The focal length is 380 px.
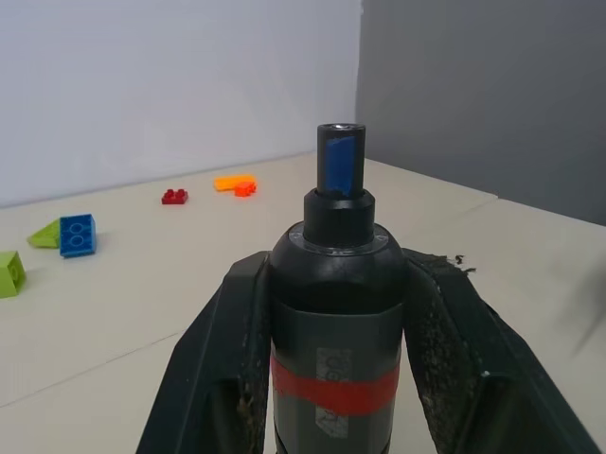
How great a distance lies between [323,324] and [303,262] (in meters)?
0.014

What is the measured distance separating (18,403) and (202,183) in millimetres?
435

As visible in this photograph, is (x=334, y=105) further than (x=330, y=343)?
Yes

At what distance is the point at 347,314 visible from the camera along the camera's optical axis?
0.078m

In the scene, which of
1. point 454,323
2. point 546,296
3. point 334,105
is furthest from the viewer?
point 334,105

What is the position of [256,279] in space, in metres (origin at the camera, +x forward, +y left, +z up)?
(0.079, 0.010, -0.011)

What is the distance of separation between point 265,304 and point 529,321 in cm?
29.4

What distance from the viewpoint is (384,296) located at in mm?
80

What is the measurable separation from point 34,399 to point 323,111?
0.716 m

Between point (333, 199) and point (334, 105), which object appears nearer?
point (333, 199)

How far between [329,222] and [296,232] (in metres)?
0.012

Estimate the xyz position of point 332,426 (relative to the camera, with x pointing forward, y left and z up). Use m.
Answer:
(0.087, -0.007, -0.046)

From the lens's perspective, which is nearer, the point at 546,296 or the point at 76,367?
the point at 76,367

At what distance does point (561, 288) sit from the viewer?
1.125 feet

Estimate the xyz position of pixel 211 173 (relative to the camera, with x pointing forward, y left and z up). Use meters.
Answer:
(0.669, 0.163, 0.099)

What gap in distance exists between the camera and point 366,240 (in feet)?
0.274

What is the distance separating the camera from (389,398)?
9.2 cm

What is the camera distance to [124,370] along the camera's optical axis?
0.806 feet

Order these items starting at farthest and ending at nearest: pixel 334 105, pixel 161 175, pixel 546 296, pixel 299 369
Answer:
1. pixel 334 105
2. pixel 161 175
3. pixel 546 296
4. pixel 299 369

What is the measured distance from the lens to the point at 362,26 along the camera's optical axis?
787mm

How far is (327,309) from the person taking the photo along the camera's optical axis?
7.8 cm

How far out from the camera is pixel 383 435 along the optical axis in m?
0.094
